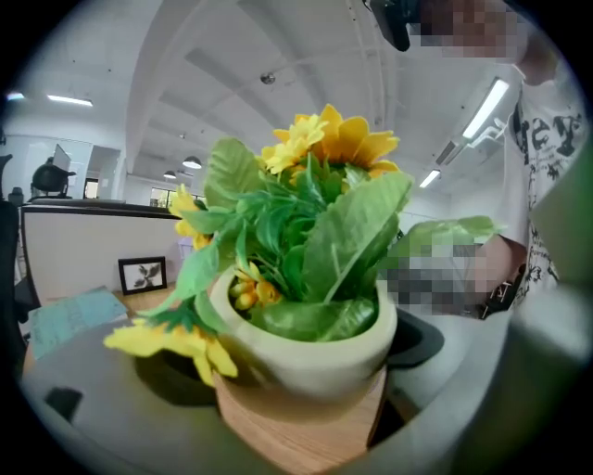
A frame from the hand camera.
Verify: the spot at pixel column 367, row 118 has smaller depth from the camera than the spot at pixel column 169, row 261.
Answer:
No.
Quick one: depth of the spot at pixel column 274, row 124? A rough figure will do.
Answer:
3.2 m.
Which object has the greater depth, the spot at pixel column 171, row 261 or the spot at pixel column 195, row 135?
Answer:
The spot at pixel column 195, row 135.
